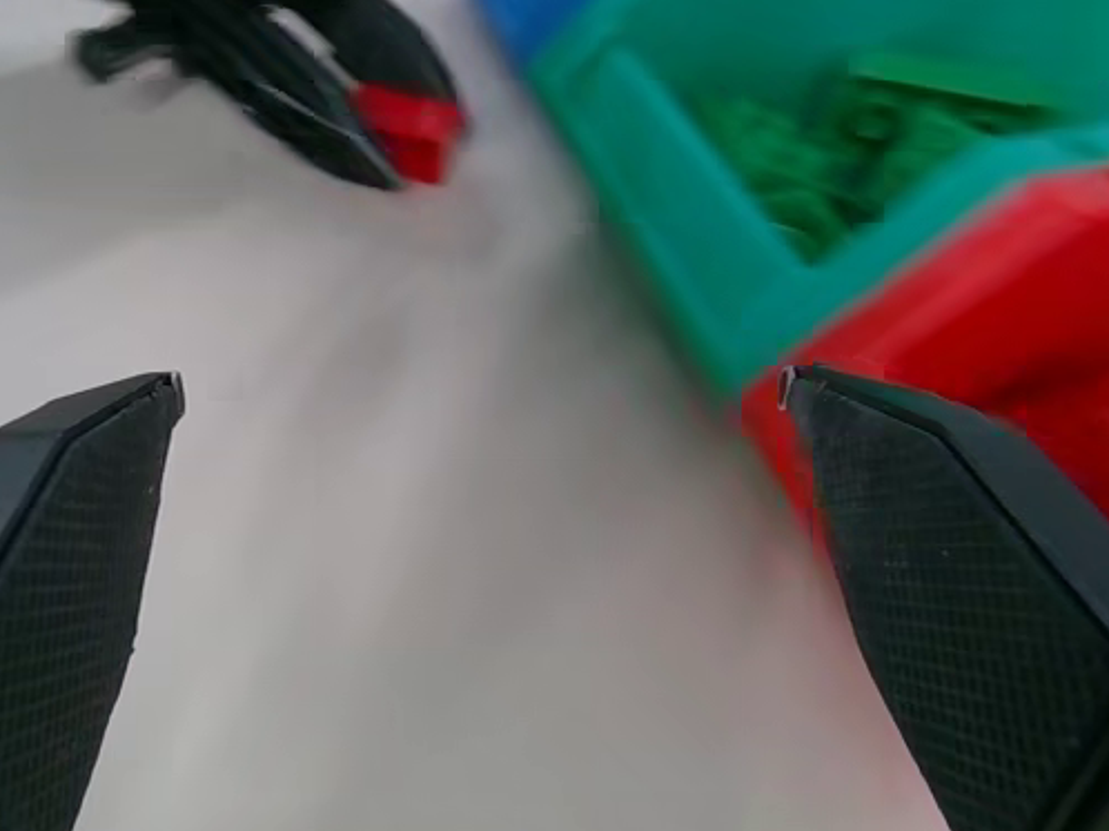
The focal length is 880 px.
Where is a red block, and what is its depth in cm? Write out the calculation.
Location: (419, 130)
Edges: (396, 170), (413, 96)
Size in pixels = √((413 − 396)² + (170 − 96)²) = 76 px
Physical size ≈ 2.2 cm
Depth = focal length × physical size / size in pixels = 880 × 2.2 / 76 = 25.5 cm
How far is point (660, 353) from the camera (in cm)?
22.8
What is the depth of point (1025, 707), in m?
0.063
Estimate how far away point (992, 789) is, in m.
0.066
